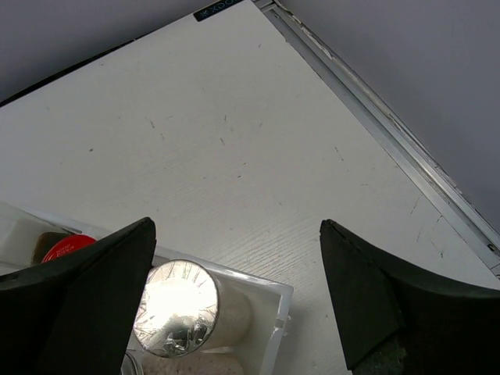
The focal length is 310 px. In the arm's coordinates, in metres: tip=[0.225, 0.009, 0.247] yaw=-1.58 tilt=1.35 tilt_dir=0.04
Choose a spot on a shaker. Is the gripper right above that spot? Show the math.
Shaker: pixel (190, 310)
Spot straight below the gripper: (277, 283)
Error right in the image ≈ -0.054 m
Error up in the image ≈ -0.031 m
Image right, in the arm's axes = (cos(yaw), sin(yaw)) = (cos(-1.58), sin(-1.58)) = (-0.009, -1.000)
Image up, in the arm's axes = (-sin(yaw), cos(yaw)) = (1.000, -0.009)
Move = error right * image right + error up * image up = -0.054 * (-0.009, -1.000) + (-0.031) * (1.000, -0.009) = (-0.031, 0.054) m
Target = tip + move = (0.225, 0.009) + (-0.031, 0.054) = (0.194, 0.063) m
Length of the move = sqrt((-0.031)^2 + 0.054^2) = 0.062 m
Lined up (within 0.02 m)? 0.062 >= 0.02, so no
